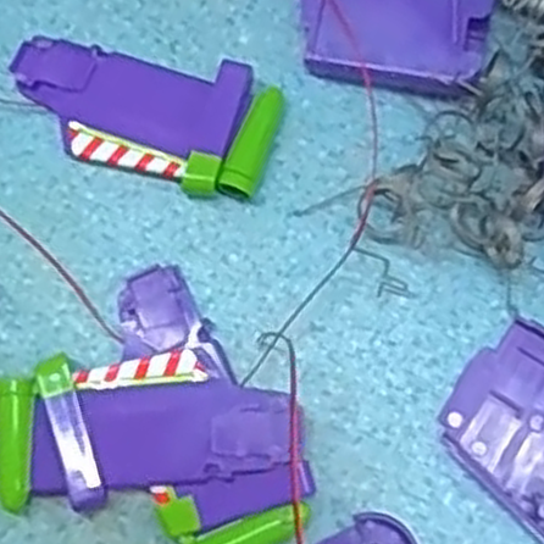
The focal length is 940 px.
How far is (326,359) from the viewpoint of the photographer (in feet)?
0.95

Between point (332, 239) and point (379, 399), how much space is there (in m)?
0.05

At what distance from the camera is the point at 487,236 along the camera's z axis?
0.28 meters

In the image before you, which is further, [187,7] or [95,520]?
[187,7]

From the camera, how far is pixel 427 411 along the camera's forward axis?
0.28m

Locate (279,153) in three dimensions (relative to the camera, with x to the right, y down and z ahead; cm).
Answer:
(0.3, -3.9, 30.5)

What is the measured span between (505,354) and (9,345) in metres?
0.15

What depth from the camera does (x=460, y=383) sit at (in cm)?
28.3

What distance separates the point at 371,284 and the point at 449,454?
56 mm

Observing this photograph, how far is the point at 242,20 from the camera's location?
31.7cm

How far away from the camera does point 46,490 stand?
281 mm

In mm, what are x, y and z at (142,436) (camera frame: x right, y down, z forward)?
(-38, 48, 280)

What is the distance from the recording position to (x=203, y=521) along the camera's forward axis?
0.27 m

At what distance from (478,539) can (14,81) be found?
0.21 m

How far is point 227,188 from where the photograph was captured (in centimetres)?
29.6

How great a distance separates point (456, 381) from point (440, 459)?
24 millimetres

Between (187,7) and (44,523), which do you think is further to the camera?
(187,7)

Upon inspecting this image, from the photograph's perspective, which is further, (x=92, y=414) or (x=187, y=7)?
(x=187, y=7)

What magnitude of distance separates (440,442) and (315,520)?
0.143 ft

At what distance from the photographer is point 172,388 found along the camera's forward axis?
0.28 meters

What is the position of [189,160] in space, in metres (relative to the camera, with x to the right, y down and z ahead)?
(-0.026, -0.035, 0.295)
